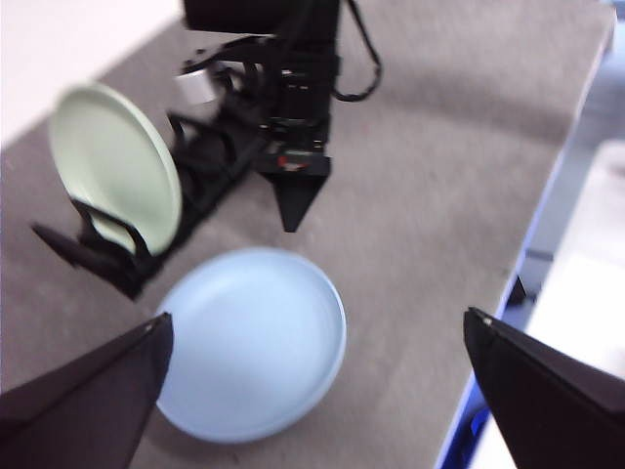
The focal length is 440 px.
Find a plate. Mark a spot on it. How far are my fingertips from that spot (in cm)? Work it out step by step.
Where the fingertips would meet: at (319, 324), depth: about 13.3 cm
Plate: at (257, 313), depth: about 47.6 cm
Ahead = object depth - fingertip depth = 47.6 - 13.3 = 34.3 cm
Right of the fingertips: about -6.7 cm
Down from the fingertips: about 5.7 cm
Distance = sqrt(ahead^2 + right^2 + down^2) = sqrt(34.3^2 + (-6.7)^2 + 5.7^2) = 35.4 cm
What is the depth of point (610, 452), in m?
0.08
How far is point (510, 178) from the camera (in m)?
0.54
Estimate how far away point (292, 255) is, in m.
0.49
